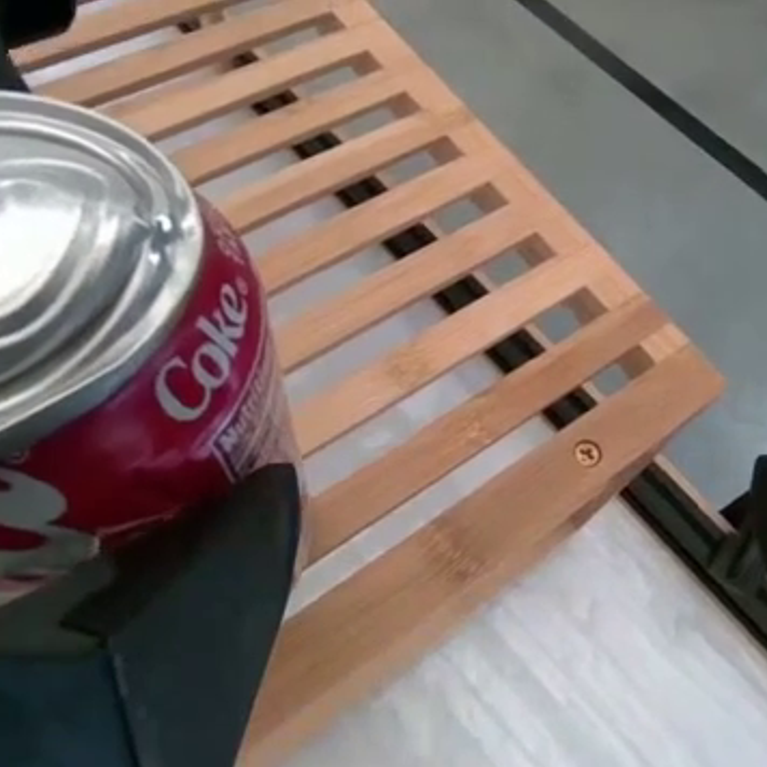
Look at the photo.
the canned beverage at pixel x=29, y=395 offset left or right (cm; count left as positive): 5.8
